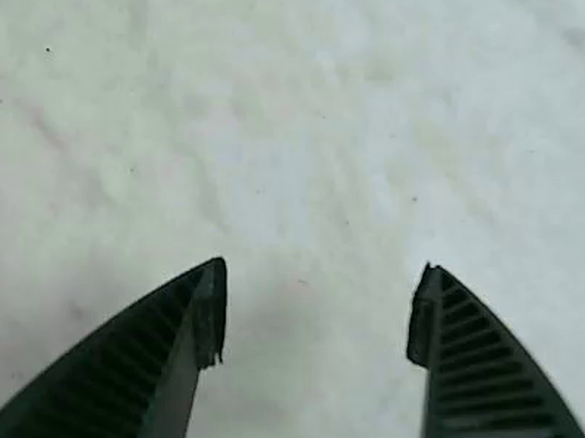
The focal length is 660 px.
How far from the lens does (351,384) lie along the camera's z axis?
0.194 meters

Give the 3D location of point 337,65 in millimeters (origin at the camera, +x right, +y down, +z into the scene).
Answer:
(16, -53, 227)

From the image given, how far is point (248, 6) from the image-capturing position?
234mm

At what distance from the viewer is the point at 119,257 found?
0.201 m

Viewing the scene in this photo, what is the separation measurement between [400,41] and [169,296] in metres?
0.145

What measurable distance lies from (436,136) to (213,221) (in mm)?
79

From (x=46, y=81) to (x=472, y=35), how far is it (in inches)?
5.87

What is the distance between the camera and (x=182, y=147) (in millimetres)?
215

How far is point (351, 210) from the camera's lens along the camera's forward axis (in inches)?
8.30

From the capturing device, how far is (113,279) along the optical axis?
0.651ft

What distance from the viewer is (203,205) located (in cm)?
20.8

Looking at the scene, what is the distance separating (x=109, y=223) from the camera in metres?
0.205

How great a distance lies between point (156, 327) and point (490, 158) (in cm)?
14.1

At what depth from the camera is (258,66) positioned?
0.226 m

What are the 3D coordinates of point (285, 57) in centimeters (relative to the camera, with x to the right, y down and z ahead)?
(-0.3, -5.6, 22.7)

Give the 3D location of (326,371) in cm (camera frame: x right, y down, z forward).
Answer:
(1.0, 4.4, 19.4)

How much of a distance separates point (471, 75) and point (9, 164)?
157mm

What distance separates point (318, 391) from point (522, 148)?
0.105 m
